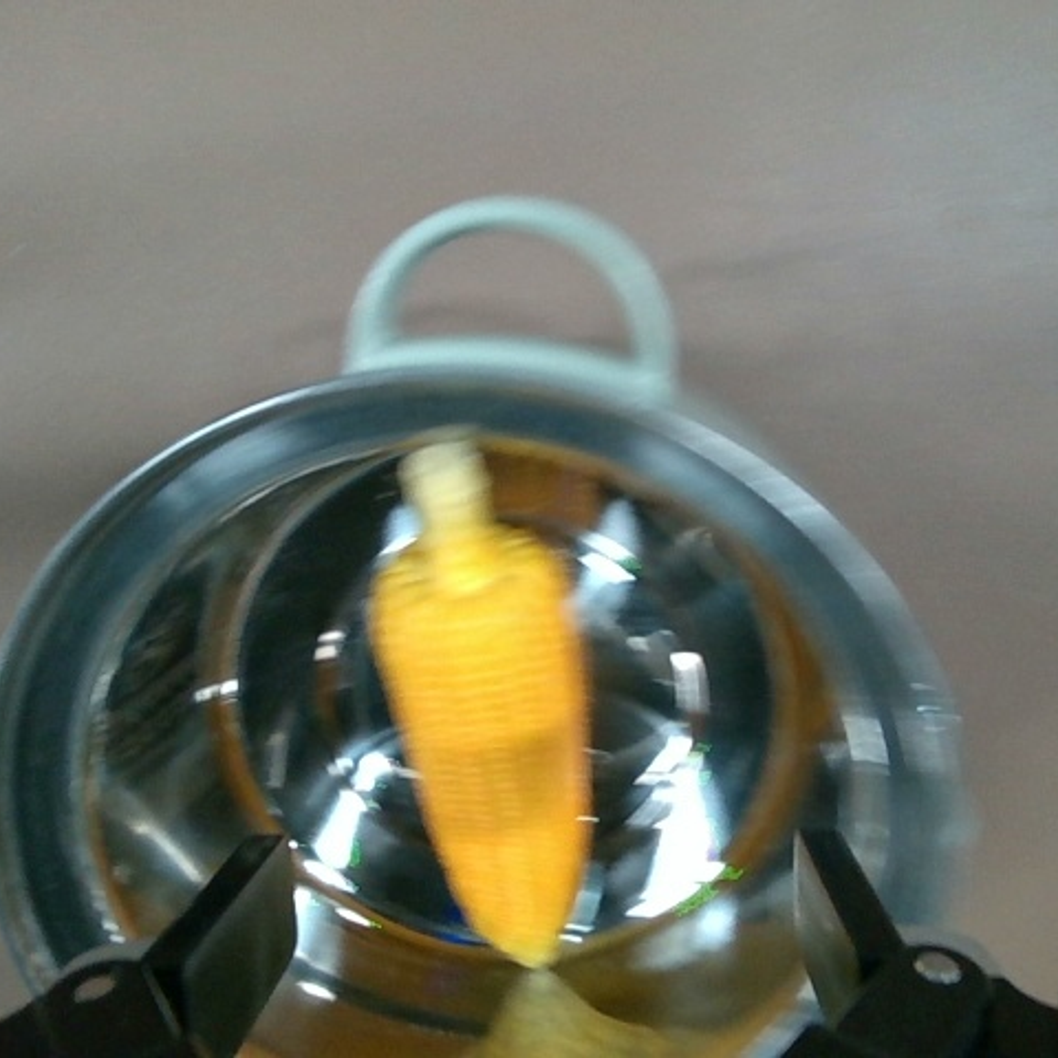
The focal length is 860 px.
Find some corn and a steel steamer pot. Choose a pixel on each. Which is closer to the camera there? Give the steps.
Corn: at (474, 633), depth ≈ 23.2 cm
Steel steamer pot: at (186, 704), depth ≈ 25.9 cm
Depths: 23.2 < 25.9
Closer to the camera: corn
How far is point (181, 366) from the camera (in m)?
0.317
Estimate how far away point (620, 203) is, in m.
0.299
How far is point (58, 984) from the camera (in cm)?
10.2
